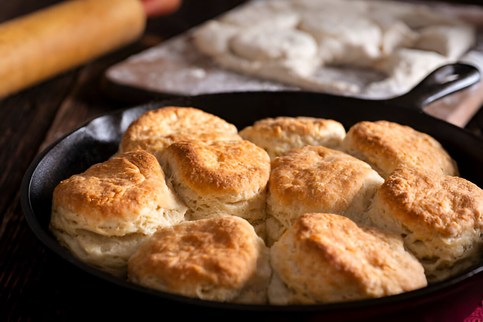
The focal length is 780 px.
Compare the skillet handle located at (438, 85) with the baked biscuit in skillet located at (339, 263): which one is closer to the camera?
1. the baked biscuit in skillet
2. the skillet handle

1

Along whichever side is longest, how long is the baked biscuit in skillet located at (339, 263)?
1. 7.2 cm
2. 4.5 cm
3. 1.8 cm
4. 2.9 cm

1

